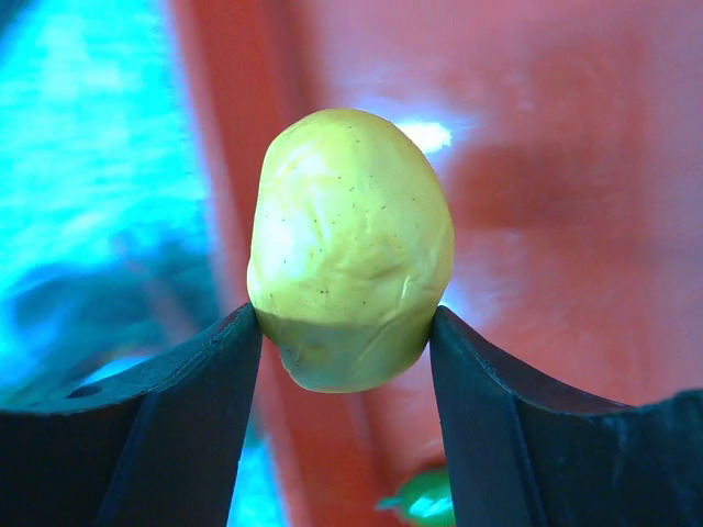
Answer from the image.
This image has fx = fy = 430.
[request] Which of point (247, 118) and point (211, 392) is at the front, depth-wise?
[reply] point (211, 392)
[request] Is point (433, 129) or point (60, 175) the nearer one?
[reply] point (433, 129)
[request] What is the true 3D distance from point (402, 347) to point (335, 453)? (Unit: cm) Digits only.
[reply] 18
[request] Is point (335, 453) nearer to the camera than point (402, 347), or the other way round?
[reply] point (402, 347)
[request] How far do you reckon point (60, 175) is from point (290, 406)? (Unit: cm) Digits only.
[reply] 27
